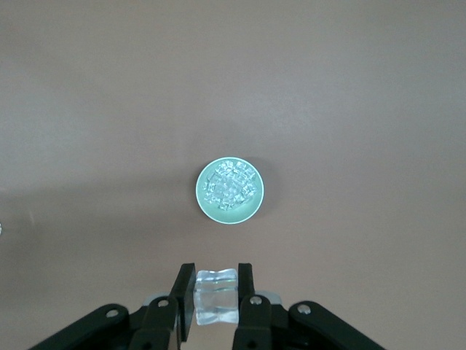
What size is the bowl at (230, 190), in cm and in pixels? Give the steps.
Real size ≈ 13.6 cm
Edge pixels: (230, 157), (230, 224)
Apparent size = 224 − 157 = 67 px
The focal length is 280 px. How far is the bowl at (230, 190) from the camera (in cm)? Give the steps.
Distance = focal length × real size / apparent size = 280 × 13.6 / 67 = 56.8 cm
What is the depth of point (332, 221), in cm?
61.6
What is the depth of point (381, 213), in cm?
61.2
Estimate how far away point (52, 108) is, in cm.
58.9
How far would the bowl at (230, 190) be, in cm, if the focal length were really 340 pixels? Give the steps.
Distance = focal length × real size / apparent size = 340 × 13.6 / 67 = 69.0 cm
